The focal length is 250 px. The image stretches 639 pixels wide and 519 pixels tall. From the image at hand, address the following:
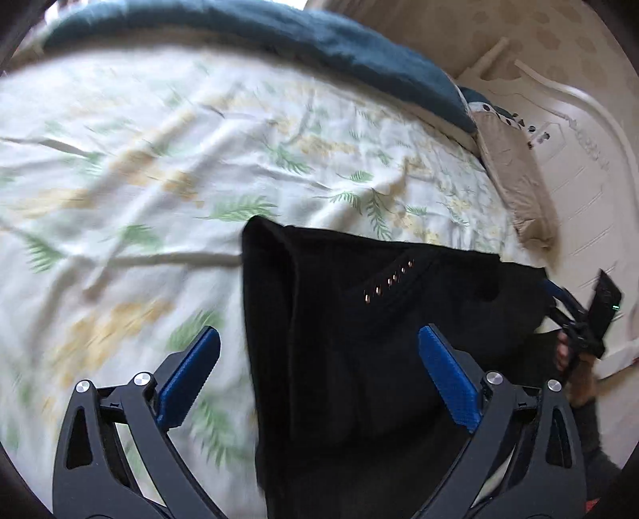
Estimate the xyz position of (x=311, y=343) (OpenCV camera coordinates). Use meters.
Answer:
(-0.006, 0.060, 0.167)

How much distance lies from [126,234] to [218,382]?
4.82 inches

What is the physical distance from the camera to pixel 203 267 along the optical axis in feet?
0.523

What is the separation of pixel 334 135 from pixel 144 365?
35.2 centimetres

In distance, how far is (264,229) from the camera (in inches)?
7.26

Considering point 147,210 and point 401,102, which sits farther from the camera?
point 401,102

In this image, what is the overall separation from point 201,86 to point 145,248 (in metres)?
0.261

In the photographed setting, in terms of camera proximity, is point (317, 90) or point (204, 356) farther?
point (317, 90)

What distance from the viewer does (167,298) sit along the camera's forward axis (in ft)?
0.452

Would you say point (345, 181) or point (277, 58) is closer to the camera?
point (345, 181)

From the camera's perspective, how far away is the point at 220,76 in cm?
28.3

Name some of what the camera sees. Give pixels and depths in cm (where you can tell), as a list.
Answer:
- floral bed sheet (140,160): 16.6 cm
- white headboard (579,132)

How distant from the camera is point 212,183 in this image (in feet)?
0.635

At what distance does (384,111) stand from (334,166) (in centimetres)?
33.2

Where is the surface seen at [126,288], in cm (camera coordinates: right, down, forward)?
(-12.7, 2.0, 12.5)

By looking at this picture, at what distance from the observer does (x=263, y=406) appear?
0.133 meters

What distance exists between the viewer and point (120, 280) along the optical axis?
124 millimetres

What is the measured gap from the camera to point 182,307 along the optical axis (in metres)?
0.140
